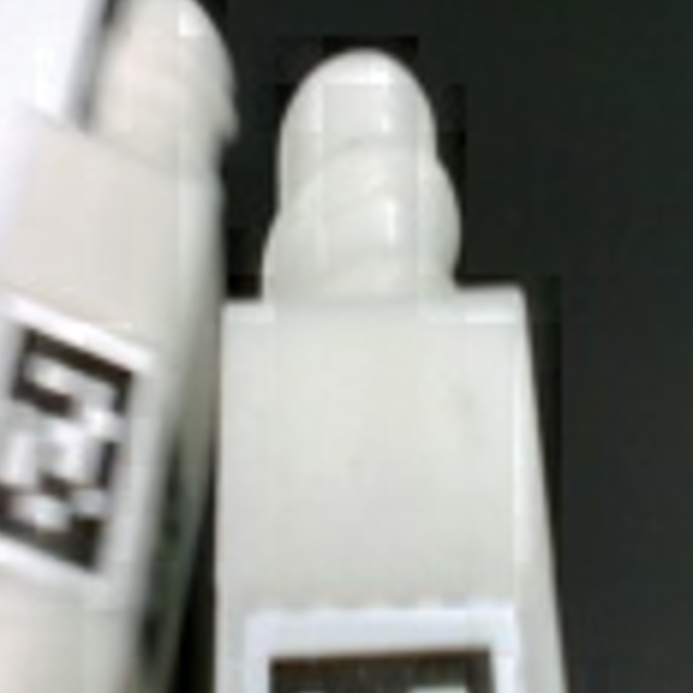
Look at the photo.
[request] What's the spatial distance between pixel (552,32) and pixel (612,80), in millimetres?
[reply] 14 millimetres
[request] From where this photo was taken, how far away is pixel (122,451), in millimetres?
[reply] 141 millimetres
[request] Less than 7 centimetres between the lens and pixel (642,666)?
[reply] no
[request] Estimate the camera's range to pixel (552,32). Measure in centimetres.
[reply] 21.2 centimetres
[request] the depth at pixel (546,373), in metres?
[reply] 0.186 metres
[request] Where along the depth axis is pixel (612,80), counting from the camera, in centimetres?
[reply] 21.0 centimetres
